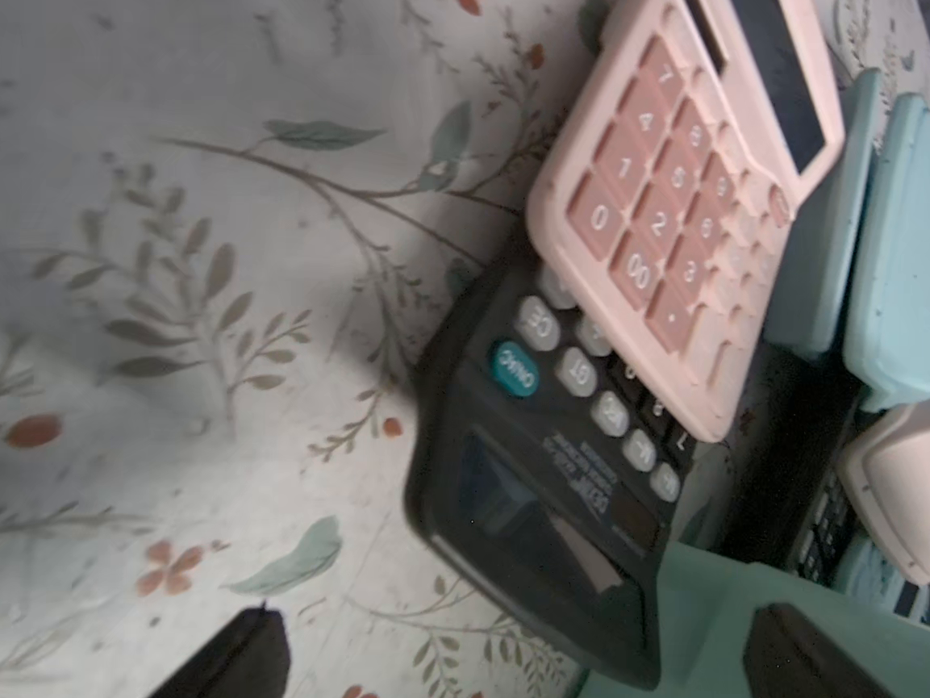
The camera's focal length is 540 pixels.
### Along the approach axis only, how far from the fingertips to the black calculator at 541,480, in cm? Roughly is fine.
5

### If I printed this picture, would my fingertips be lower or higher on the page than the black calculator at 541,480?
lower

